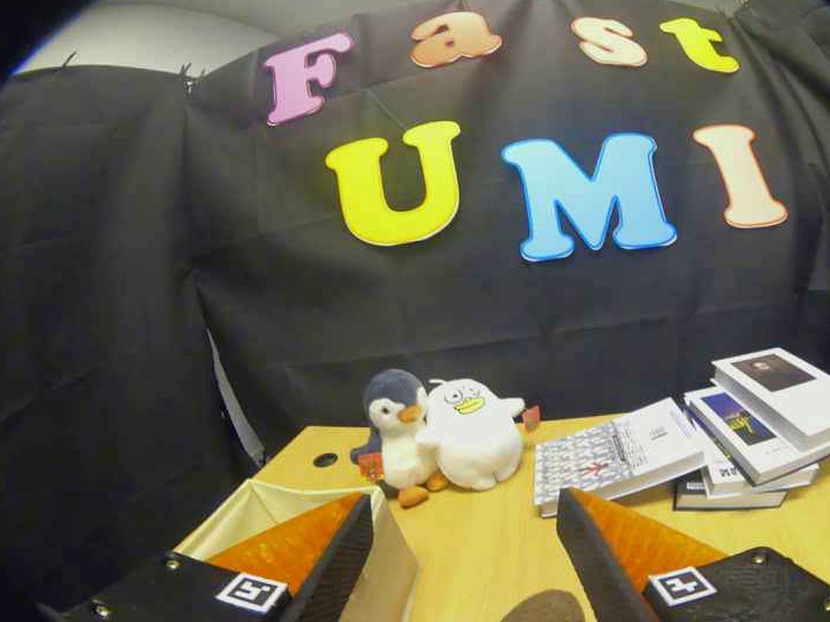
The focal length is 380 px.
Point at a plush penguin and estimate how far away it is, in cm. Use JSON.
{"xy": [471, 433], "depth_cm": 54.9}
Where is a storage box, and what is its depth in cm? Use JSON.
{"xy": [259, 506], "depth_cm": 39.3}
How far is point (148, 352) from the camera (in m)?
0.725
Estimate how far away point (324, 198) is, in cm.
81.8
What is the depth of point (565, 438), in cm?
59.7
